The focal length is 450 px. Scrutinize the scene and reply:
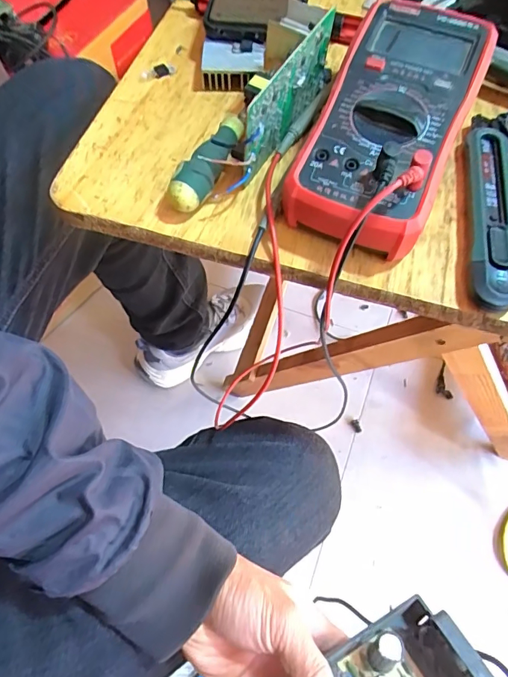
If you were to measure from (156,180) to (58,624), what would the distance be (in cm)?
30.8

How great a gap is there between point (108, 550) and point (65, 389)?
10.0 cm

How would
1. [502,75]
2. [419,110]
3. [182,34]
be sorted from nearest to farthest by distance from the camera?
[419,110]
[502,75]
[182,34]

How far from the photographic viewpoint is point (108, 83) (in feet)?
1.30

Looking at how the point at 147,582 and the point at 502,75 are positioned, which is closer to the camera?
the point at 147,582

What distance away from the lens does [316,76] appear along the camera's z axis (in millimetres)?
335

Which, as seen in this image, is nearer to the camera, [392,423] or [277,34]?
[277,34]

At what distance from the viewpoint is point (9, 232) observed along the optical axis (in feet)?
1.23

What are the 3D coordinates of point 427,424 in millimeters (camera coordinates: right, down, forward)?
(309, 154, 799)

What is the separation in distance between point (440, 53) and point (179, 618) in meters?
0.41

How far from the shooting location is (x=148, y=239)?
1.006ft

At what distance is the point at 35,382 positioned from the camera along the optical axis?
27.4 cm

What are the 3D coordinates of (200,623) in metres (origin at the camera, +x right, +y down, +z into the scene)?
(-0.035, 0.187, 0.294)

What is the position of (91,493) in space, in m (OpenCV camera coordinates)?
(-0.094, 0.090, 0.261)

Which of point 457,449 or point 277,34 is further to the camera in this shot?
point 457,449

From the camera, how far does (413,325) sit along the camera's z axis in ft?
1.57

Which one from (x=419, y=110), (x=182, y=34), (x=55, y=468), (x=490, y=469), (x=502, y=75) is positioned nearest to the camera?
(x=55, y=468)

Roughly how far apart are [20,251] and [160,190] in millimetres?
154

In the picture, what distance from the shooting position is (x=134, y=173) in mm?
322

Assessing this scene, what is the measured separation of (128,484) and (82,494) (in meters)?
0.03

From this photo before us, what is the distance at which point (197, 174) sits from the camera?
0.29 metres

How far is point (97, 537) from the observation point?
0.26 m

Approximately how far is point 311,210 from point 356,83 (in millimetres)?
95
